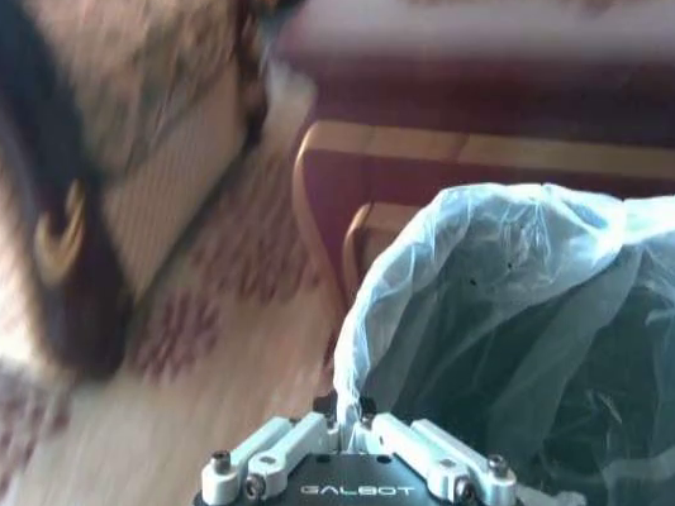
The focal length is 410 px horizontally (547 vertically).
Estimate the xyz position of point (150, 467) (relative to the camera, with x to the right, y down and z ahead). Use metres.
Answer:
(-0.335, 0.286, 0.710)

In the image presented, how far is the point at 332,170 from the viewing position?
2.186 ft

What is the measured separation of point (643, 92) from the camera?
0.473m

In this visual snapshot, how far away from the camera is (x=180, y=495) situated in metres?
0.683

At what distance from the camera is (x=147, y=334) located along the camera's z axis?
2.960 feet

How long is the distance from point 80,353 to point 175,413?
220 mm

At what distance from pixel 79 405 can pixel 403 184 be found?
0.702m

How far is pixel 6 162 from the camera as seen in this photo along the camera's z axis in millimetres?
640

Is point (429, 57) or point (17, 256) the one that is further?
point (17, 256)

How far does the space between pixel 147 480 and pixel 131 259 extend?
35.5cm

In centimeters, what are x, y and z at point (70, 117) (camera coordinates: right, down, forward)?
(-44.7, -17.0, 67.3)

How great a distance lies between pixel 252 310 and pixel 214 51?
0.508 meters

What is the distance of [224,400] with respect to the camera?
2.608 ft

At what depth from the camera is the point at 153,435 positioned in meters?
0.749

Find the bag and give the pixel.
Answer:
(545, 332)

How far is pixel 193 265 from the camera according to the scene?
105.0cm

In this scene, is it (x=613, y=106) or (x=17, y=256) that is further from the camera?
(x=17, y=256)

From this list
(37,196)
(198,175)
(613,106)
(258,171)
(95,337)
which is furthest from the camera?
(258,171)
